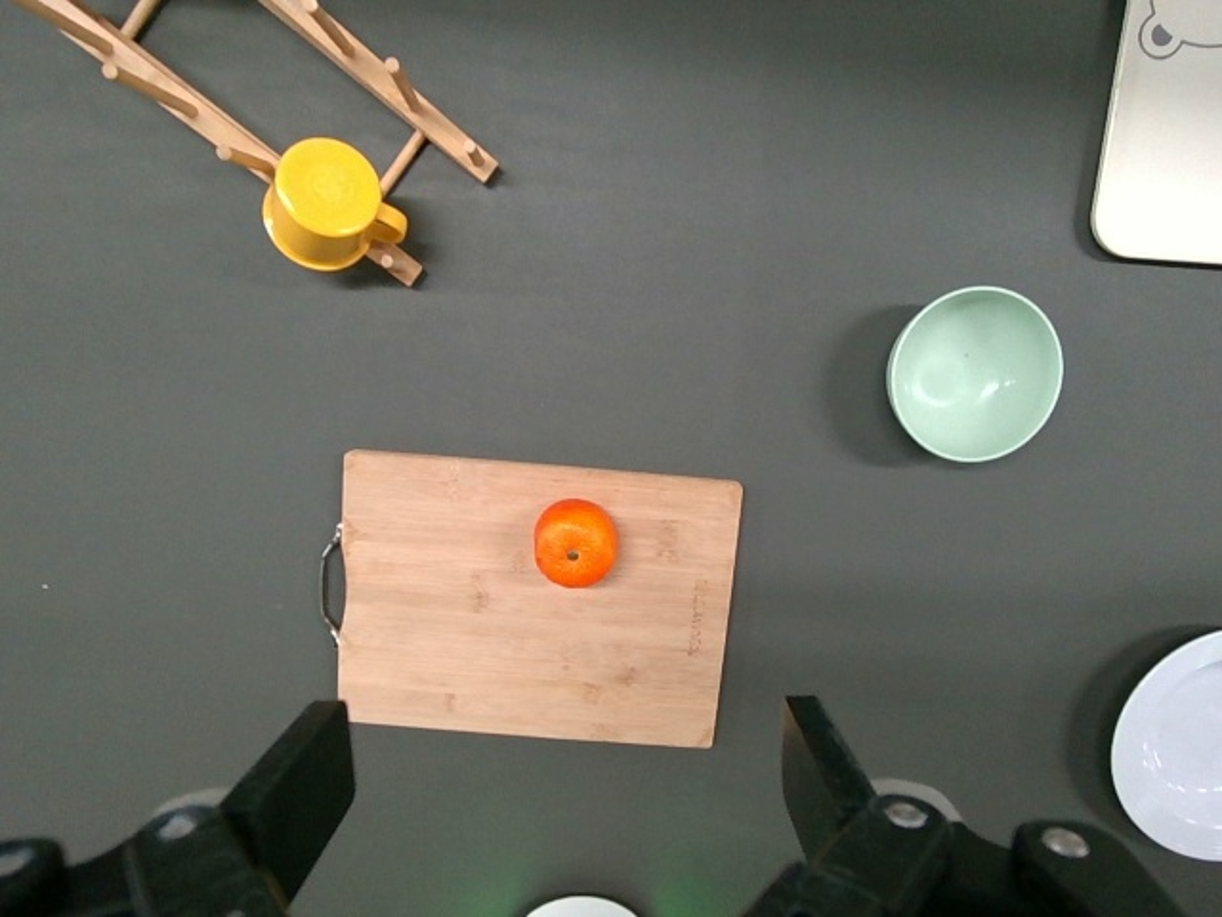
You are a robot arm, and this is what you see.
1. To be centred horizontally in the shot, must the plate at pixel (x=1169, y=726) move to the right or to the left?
left
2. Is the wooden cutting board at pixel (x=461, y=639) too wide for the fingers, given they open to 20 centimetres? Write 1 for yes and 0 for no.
1
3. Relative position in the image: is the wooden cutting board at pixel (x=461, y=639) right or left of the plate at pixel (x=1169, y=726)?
left
